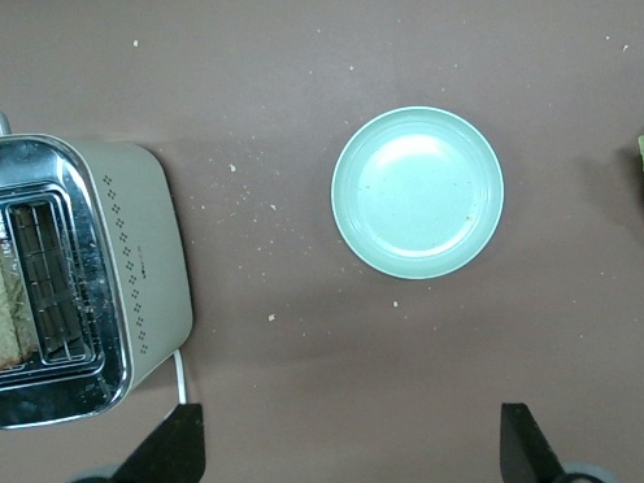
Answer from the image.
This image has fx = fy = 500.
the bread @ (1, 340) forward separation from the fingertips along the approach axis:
23.0cm.
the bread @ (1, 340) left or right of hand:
Left.
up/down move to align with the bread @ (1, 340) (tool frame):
Down by 5.2cm.
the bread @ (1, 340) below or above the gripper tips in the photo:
Above.
